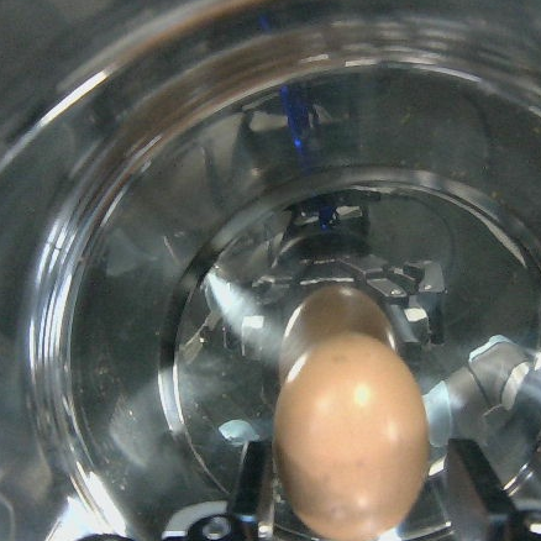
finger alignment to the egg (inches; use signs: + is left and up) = (+0, +1)
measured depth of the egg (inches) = 5
